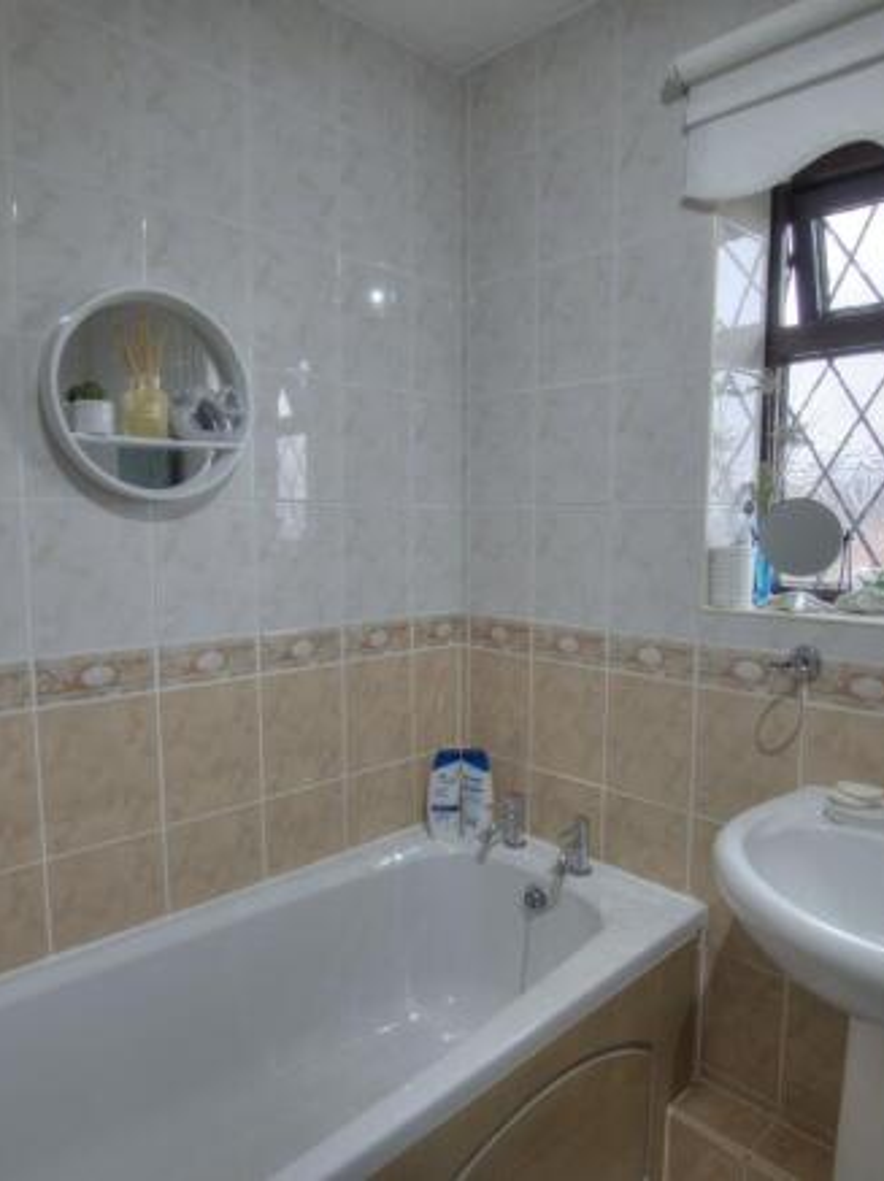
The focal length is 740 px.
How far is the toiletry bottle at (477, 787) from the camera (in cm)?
177.4
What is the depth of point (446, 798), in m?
1.750
